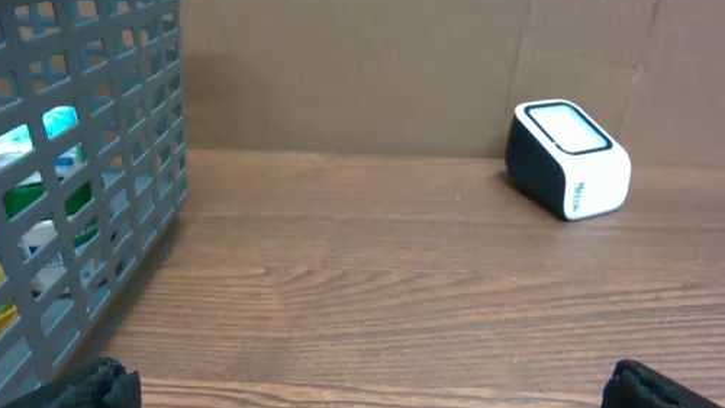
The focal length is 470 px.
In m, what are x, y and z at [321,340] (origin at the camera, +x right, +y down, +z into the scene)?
(-0.029, 0.097, 0.330)

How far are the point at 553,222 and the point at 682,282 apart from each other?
0.400 feet

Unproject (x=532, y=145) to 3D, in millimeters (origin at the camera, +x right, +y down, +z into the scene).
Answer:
(177, -60, 495)

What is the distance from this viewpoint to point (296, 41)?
573mm

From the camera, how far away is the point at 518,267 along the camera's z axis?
41.3 cm

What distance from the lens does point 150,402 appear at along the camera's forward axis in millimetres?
280

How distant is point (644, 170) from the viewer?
1.975 feet

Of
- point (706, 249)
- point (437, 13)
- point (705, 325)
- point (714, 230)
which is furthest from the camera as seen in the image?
point (437, 13)

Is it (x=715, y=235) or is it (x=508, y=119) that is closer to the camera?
(x=715, y=235)

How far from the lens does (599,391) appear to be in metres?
0.298

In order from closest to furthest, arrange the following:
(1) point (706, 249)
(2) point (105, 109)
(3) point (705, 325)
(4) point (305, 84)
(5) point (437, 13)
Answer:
1. (2) point (105, 109)
2. (3) point (705, 325)
3. (1) point (706, 249)
4. (5) point (437, 13)
5. (4) point (305, 84)

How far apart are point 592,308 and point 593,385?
0.080m

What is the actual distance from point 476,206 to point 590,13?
26.1 cm

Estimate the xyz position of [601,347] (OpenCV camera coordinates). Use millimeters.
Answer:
(169, 102, 331)

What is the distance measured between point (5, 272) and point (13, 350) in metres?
0.055

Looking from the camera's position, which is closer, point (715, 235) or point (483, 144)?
point (715, 235)

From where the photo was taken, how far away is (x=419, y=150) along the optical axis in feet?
2.070

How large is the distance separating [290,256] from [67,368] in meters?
0.187

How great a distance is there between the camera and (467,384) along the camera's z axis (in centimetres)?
30.0

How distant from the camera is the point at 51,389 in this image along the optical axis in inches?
2.90

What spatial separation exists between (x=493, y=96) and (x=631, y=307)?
1.024ft

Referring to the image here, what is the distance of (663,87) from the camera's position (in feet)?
1.896

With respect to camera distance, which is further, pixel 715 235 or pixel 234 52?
pixel 234 52
